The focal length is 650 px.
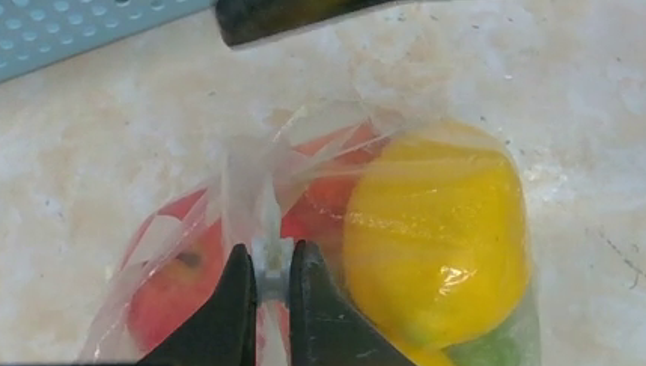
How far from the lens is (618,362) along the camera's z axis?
308 millimetres

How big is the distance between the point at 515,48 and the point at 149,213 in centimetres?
22.0

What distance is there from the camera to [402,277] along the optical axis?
0.758ft

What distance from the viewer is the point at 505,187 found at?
0.773 ft

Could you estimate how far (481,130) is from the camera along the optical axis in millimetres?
347

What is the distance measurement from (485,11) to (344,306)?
296mm

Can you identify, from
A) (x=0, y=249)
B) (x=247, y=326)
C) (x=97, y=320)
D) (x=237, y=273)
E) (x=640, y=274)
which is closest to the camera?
(x=247, y=326)

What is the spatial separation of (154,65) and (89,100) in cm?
4.5

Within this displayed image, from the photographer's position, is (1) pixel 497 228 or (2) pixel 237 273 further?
(1) pixel 497 228

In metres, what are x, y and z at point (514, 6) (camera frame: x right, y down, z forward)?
(0.104, -0.097, 0.363)

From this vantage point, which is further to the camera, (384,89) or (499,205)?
(384,89)

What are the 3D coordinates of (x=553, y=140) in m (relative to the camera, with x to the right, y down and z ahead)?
(0.117, -0.022, 0.340)

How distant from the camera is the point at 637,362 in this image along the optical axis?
0.31 m

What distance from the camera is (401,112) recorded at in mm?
356

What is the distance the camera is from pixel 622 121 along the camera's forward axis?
1.107 ft

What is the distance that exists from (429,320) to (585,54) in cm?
19.3

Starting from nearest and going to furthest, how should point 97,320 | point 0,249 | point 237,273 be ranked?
point 237,273, point 97,320, point 0,249

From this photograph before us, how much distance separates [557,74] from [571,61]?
10mm

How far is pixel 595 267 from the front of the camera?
321 millimetres

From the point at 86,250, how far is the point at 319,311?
29.2 centimetres

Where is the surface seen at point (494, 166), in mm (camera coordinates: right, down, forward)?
(62, -6, 240)

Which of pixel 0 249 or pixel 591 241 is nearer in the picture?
pixel 591 241

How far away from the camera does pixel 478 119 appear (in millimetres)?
349
